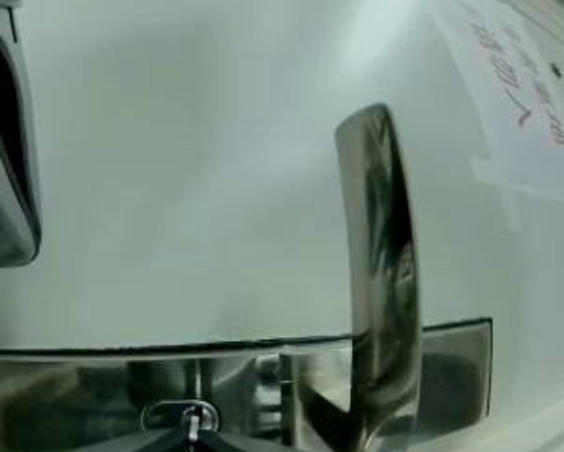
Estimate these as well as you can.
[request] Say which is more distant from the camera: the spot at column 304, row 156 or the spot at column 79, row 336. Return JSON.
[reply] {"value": "spot at column 304, row 156"}
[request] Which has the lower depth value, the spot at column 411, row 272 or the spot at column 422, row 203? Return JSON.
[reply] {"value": "spot at column 411, row 272"}
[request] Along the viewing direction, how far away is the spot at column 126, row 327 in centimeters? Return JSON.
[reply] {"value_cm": 12.7}
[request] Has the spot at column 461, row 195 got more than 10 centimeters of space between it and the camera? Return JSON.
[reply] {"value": true}
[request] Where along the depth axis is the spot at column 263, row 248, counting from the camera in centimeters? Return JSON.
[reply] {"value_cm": 15.8}
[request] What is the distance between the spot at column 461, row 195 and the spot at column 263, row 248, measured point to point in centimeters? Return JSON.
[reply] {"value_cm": 15.3}
